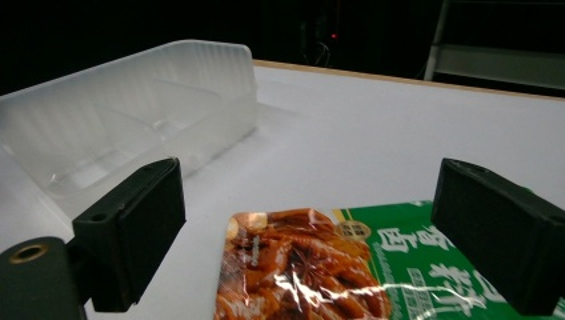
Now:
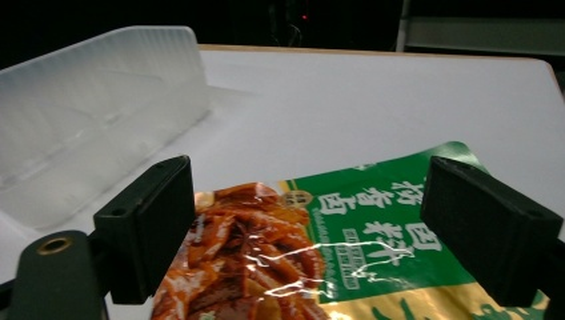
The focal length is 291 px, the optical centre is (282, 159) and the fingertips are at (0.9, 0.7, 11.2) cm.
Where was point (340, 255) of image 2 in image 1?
[407, 297]
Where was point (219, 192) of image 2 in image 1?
[272, 215]
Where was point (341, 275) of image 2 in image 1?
[409, 318]
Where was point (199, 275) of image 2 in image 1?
[258, 301]
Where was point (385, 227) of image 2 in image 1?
[452, 271]
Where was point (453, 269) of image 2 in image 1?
out of view
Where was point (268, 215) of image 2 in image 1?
[327, 245]
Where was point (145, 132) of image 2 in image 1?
[196, 145]
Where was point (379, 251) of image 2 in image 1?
[447, 297]
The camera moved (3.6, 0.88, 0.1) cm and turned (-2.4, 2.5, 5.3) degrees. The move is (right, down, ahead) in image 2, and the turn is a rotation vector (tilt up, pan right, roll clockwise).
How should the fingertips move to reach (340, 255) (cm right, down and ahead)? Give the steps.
Same point in image 1: (407, 297)
Lens distortion: small
Without the rotation = (407, 297) rotated by (2.4, -2.5, -5.3) degrees = (401, 269)
Parallax in x = 401 - 340 = 61 px
Pixels from centre = 401 - 282 = 119 px
Depth = (focal length * move right - pixels from centre * move ahead) / parallax = (291 * 3.6 - 119 * 0.1) / 61 = (1047.6 - 11.9) / 61 = 1035.7 / 61 = 17.0 cm
Right of the camera = (x - centre x) * depth / focal length = (340 - 282) * 17.0 / 291 = 3.4 cm
Down from the camera = (y - centre y) * depth / focal length = (255 - 159) * 17.0 / 291 = 5.6 cm
Offset = (right, down, depth) - fingertips = (3.4, 5.6, 17.0) - (0.9, 0.7, 11.2) = (2.5, 4.9, 5.8) cm
If I closed now, would that point be between the fingertips? no
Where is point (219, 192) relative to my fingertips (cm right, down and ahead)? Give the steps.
Same point in image 1: (272, 215)
Lens distortion: small
Without the rotation = (272, 215) rotated by (2.4, -2.5, -5.3) degrees = (264, 204)
Parallax in x = 264 - 219 = 45 px
Pixels from centre = 264 - 282 = -18 px
Depth = (focal length * move right - pixels from centre * move ahead) / parallax = (291 * 3.6 - (-18) * 0.1) / 45 = (1047.6 - (-1.8)) / 45 = 1049.4 / 45 = 23.3 cm
Right of the camera = (x - centre x) * depth / focal length = (219 - 282) * 23.3 / 291 = -5.0 cm
Down from the camera = (y - centre y) * depth / focal length = (192 - 159) * 23.3 / 291 = 2.6 cm
Offset = (right, down, depth) - fingertips = (-5.0, 2.6, 23.3) - (0.9, 0.7, 11.2) = (-5.9, 1.9, 12.1) cm
If I closed now, would that point be between the fingertips? no
